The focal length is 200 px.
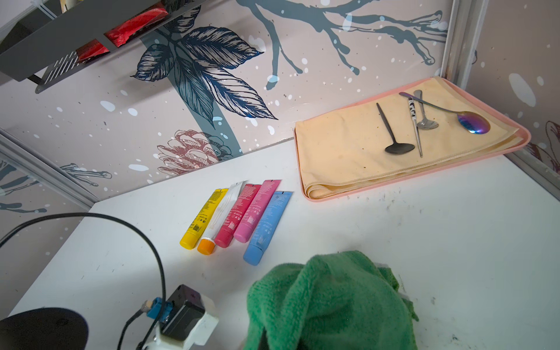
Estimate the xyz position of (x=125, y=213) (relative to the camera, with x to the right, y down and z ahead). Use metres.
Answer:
(-0.465, 0.110, 0.586)

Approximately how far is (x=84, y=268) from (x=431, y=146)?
0.825 m

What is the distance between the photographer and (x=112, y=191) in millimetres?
707

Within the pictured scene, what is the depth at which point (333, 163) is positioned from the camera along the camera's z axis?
0.412m

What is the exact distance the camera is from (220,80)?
49.8cm

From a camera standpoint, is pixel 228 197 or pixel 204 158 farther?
pixel 204 158

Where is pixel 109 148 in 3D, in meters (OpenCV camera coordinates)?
(-0.529, -0.073, 0.602)

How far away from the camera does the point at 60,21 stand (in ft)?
0.832

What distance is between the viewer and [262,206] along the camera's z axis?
399mm

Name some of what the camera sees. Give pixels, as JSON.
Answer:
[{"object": "bunched green cloth", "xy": [327, 302]}]

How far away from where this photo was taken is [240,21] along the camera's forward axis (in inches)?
16.84

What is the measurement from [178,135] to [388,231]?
1.909 feet

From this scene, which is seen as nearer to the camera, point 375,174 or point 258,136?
point 375,174

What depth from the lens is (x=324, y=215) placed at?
35.2 cm

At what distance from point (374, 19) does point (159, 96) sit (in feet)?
1.799

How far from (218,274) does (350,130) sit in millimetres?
397

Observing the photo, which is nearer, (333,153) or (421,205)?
(421,205)

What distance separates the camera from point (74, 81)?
47.8cm
